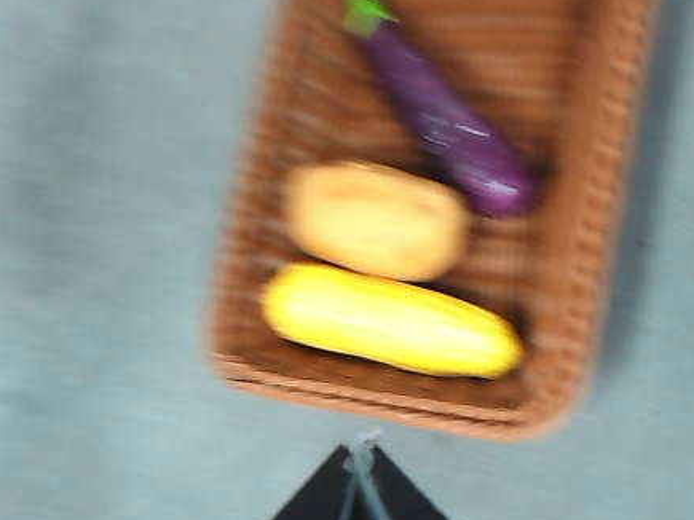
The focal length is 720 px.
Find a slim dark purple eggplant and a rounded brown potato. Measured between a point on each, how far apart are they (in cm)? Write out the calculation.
Slim dark purple eggplant: at (447, 125), depth ≈ 37.1 cm
Rounded brown potato: at (375, 219), depth ≈ 36.1 cm
Difference across the image ≈ 6.2 cm
Depth difference = 37.1 - 36.1 = 1.0 cm
Distance = √(difference across the image² + depth difference²) = √(6.2² + 1.0²) = 6.3 cm
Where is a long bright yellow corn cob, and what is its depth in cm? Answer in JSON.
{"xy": [391, 321], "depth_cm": 37.0}
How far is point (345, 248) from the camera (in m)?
0.371
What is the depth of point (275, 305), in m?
0.386
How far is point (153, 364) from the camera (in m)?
0.456
